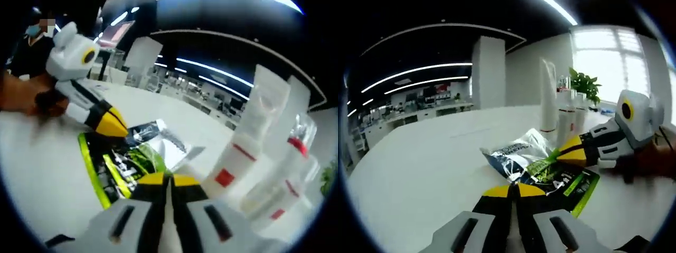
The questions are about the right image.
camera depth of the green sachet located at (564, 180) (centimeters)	12.6
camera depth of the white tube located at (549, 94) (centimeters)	20.3
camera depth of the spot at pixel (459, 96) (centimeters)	441.9
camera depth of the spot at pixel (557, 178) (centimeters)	13.3
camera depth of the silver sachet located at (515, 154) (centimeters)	16.9
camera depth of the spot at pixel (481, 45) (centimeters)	204.2
